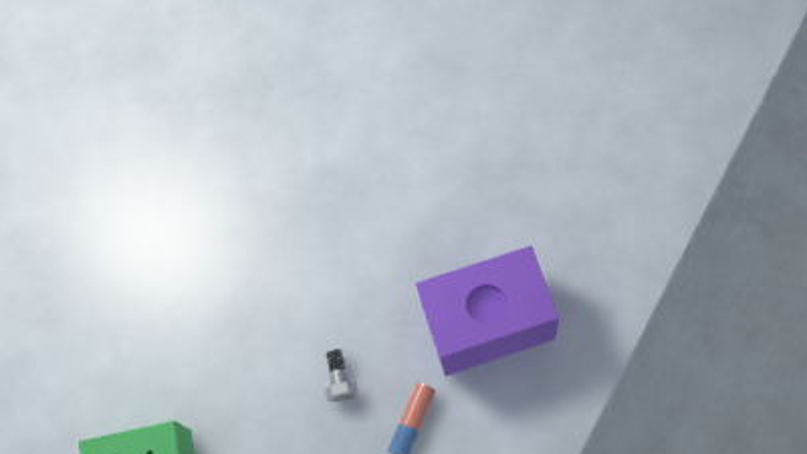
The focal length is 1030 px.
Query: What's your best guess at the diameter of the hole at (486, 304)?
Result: 1 inch
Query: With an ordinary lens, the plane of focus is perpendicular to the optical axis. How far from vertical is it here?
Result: 69 deg
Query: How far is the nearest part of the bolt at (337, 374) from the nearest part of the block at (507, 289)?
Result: 2 inches
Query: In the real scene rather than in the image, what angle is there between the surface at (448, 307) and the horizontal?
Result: 0 deg
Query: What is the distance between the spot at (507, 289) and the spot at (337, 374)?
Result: 5 inches
